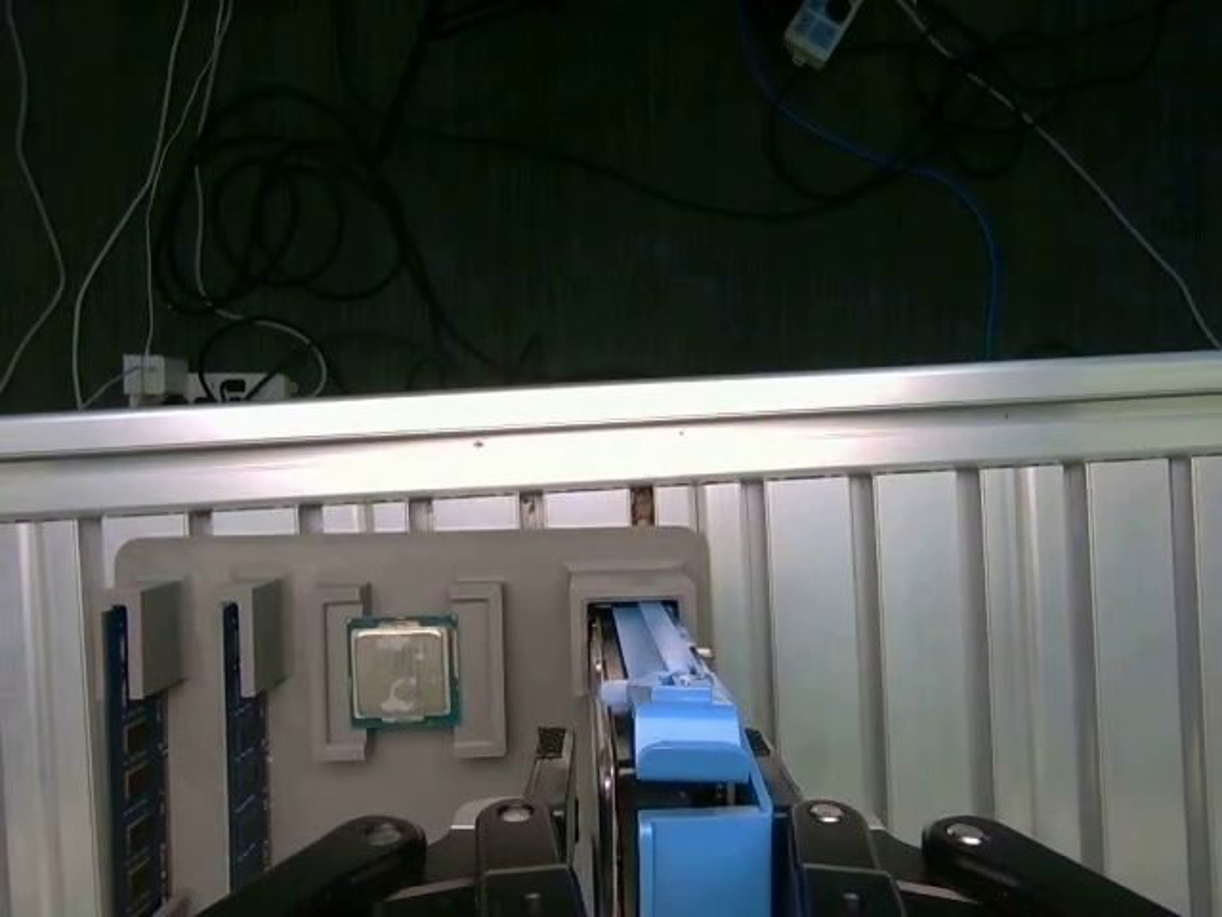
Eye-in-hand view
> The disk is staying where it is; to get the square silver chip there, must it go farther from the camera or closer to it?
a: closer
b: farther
a
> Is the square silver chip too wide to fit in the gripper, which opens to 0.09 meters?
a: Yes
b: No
b
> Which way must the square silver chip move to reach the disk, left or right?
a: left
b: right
b
